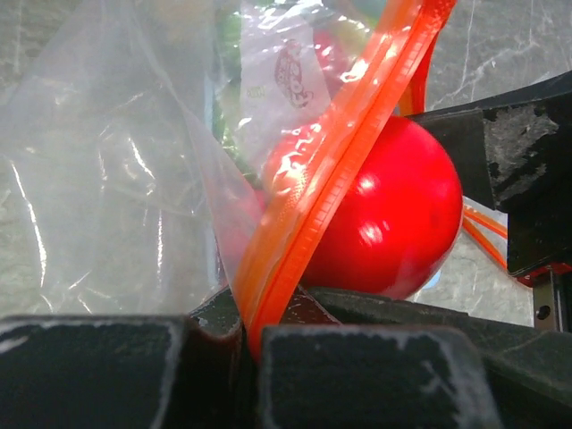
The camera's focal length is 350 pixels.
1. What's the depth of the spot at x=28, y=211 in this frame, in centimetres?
about 28.8 cm
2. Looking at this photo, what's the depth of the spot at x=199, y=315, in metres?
about 0.080 m
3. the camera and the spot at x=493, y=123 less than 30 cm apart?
yes
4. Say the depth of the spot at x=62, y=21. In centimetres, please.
about 31.8 cm
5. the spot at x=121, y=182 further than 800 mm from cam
no
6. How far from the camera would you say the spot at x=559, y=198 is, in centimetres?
about 14.4 cm
